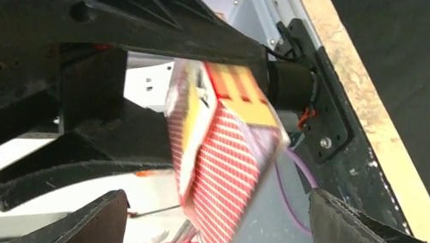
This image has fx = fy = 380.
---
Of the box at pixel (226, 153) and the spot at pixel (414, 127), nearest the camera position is the box at pixel (226, 153).
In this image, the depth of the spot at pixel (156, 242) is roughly 1.066m.
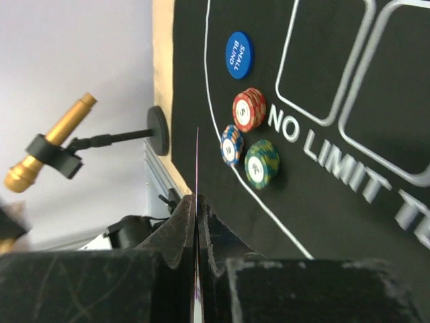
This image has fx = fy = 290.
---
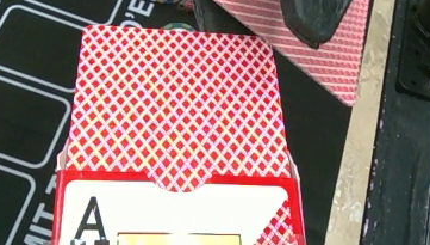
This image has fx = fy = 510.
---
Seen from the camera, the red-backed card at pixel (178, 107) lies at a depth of 0.150m.
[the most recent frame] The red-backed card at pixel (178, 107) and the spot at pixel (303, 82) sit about 0.393m from each other.
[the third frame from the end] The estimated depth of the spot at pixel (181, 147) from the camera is 0.189m.
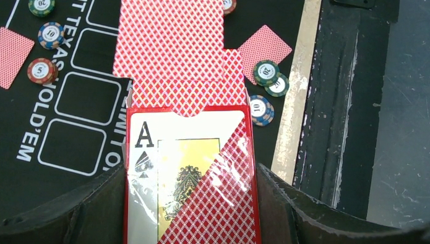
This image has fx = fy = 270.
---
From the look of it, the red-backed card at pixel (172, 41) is 0.154m from the camera.
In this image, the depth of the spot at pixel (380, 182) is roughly 0.394m.
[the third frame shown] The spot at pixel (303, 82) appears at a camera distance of 0.529m.
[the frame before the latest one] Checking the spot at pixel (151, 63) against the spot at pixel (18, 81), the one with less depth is the spot at pixel (151, 63).
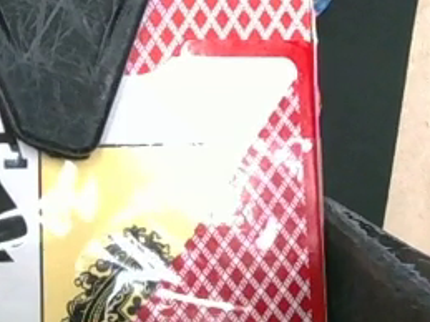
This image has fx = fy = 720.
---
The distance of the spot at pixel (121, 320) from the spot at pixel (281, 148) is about 0.038m.
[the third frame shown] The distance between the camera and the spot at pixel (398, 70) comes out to 0.553m.
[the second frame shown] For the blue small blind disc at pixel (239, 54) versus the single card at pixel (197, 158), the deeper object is the single card.
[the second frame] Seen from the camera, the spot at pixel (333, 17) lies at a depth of 0.213m.
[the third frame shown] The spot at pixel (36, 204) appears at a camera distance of 0.418m.
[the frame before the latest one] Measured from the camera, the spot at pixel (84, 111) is 0.408m away.
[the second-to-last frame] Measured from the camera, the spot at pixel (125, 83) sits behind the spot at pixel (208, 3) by 0.254m.
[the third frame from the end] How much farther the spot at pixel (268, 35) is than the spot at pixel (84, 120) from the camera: 0.028m.
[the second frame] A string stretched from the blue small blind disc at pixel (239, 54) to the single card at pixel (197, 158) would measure 0.209m.
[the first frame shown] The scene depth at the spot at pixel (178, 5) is 0.187m.
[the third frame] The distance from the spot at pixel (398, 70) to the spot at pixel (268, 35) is 0.421m.
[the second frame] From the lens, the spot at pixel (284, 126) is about 0.283m away.
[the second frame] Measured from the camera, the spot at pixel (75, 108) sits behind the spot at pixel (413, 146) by 0.350m.
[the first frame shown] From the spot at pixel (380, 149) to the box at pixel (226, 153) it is 0.299m.
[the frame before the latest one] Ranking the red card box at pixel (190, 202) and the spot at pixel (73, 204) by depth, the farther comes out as the red card box at pixel (190, 202).
